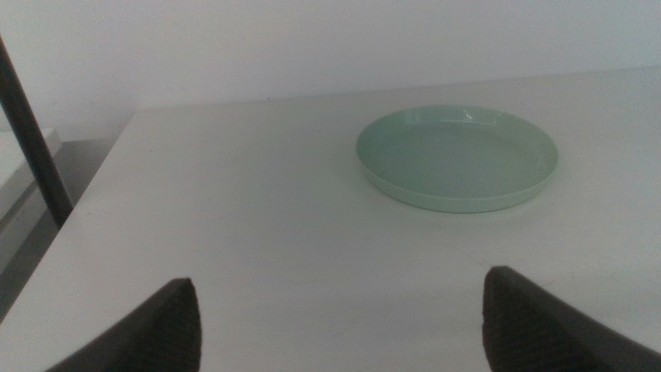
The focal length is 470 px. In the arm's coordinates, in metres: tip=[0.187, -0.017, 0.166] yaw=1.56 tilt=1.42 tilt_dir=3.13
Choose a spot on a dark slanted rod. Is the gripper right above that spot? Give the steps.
Dark slanted rod: at (30, 134)
Spot straight below the gripper: below the image
Error right in the image ≈ -0.255 m
Error up in the image ≈ 0.279 m
Image right, in the arm's axes = (cos(yaw), sin(yaw)) = (cos(1.56), sin(1.56)) = (0.011, 1.000)
Image up, in the arm's axes = (-sin(yaw), cos(yaw)) = (-1.000, 0.011)
Move = error right · image right + error up · image up = -0.255 · (0.011, 1.000) + 0.279 · (-1.000, 0.011) = (-0.282, -0.252) m
Target = tip + move = (0.187, -0.017) + (-0.282, -0.252) = (-0.095, -0.269) m
Length of the move = √((-0.282)² + (-0.252)²) = 0.378 m
Lined up (within 0.02 m)? 0.378 ≥ 0.02, so no
